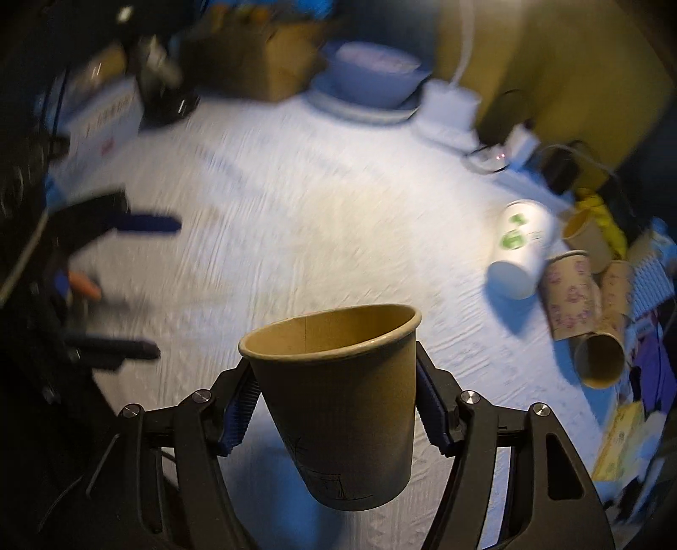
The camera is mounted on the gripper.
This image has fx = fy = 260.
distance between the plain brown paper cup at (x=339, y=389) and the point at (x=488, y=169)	38 centimetres
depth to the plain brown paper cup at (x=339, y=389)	7 centimetres
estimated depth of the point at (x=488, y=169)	31 centimetres
